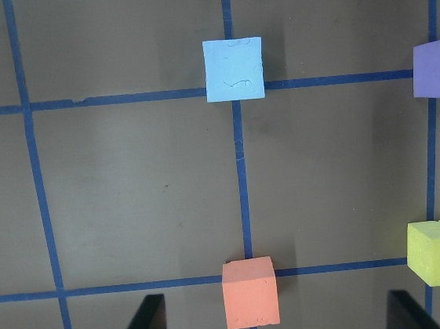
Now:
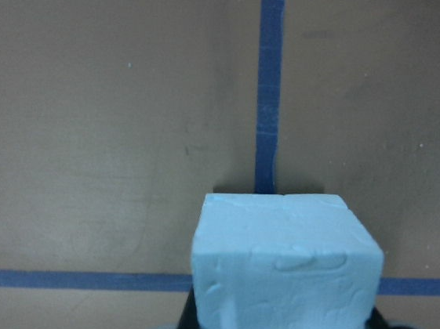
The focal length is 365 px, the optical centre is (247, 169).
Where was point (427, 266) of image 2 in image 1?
[304, 72]
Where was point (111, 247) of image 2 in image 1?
[169, 79]
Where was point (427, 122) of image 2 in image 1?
[290, 7]
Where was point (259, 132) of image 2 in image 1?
[224, 20]
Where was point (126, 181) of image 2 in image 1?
[173, 47]
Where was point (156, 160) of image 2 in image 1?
[184, 36]
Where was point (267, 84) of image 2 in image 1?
out of view
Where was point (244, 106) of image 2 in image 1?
[217, 9]
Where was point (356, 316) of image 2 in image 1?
[257, 54]
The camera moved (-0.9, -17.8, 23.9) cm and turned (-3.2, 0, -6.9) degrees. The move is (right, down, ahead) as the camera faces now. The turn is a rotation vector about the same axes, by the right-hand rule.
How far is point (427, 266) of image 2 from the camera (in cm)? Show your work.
Match in image 1: (304, 72)
Lens distortion: small
Corrected for the turn = (304, 72) rotated by (3.2, 0, 6.9) degrees = (318, 58)
Disparity in y = 58 - 266 = -208 px
Pixels from centre = 58 - 169 = -111 px
Depth = (focal length · move down - pixels from centre · move ahead) / disparity = (365 · (-17.8) - (-111) · 23.9) / (-208) = (-6497 - (-2652.9)) / (-208) = -3844.1 / (-208) = 18.5 cm
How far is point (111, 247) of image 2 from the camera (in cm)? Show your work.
Match in image 1: (169, 79)
Lens distortion: small
Corrected for the turn = (169, 79) rotated by (3.2, 0, 6.9) degrees = (181, 48)
Disparity in y = 48 - 247 = -199 px
Pixels from centre = 48 - 169 = -121 px
Depth = (focal length · move down - pixels from centre · move ahead) / disparity = (365 · (-17.8) - (-121) · 23.9) / (-199) = (-6497 - (-2891.9)) / (-199) = -3605.1 / (-199) = 18.1 cm
